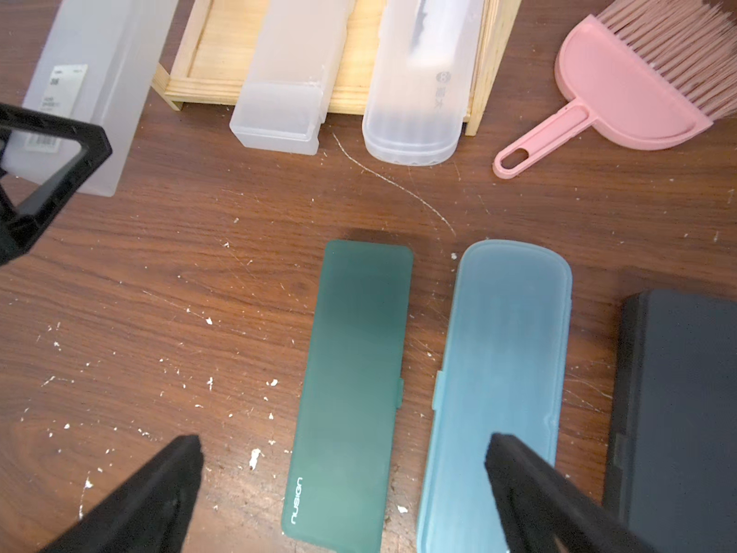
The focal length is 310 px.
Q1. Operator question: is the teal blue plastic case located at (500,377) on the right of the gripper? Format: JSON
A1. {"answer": true}

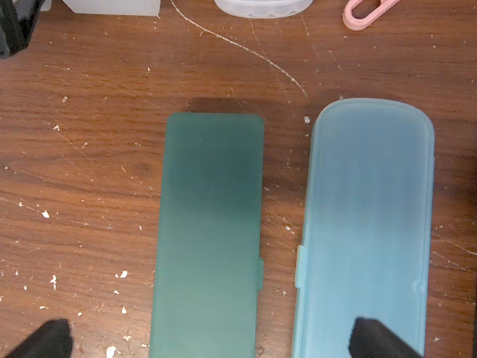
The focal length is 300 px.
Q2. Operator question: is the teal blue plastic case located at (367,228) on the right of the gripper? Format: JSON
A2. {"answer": true}

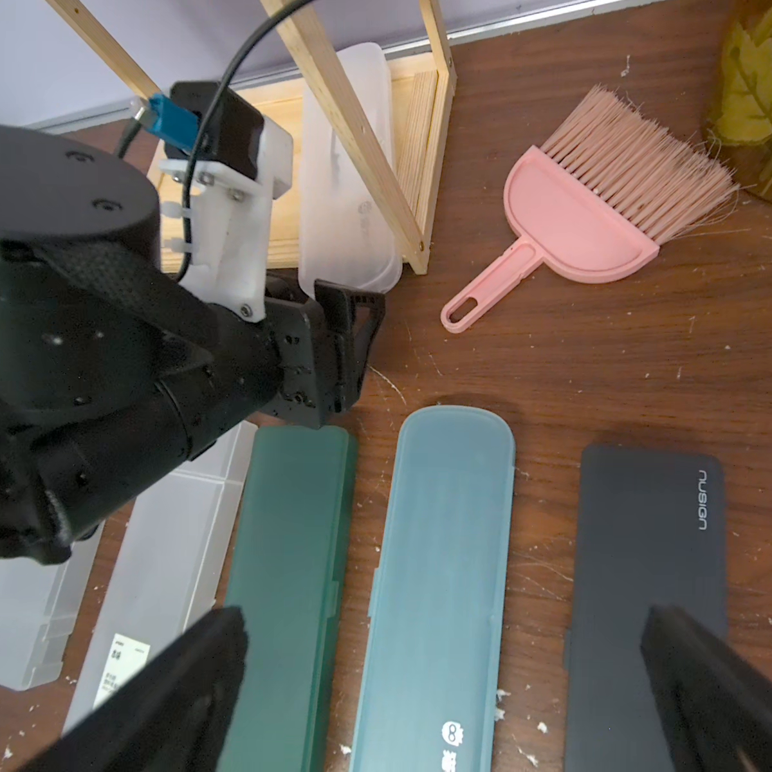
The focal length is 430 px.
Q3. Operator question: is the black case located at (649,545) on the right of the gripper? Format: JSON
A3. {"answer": true}

